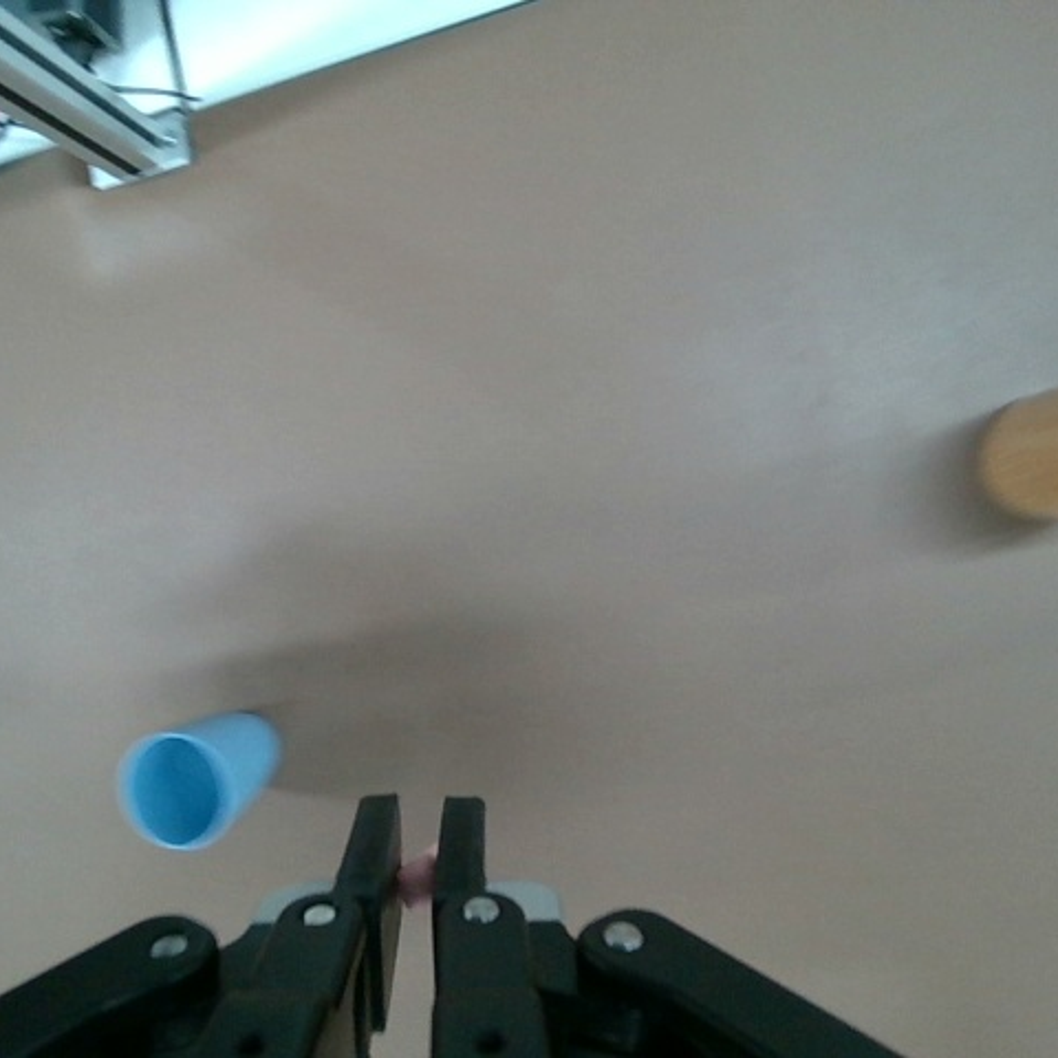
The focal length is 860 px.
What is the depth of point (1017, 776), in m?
0.556
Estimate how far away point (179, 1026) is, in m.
0.105
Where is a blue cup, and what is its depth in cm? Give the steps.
Location: (190, 776)
Endpoints: (122, 808), (278, 760)
Apparent size = √((278 - 122)² + (808 - 760)²) = 163 px
Actual size ≈ 11.4 cm
Depth = focal length · actual size / apparent size = 860 · 11.4 / 163 = 60.1 cm
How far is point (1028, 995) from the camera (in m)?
0.562
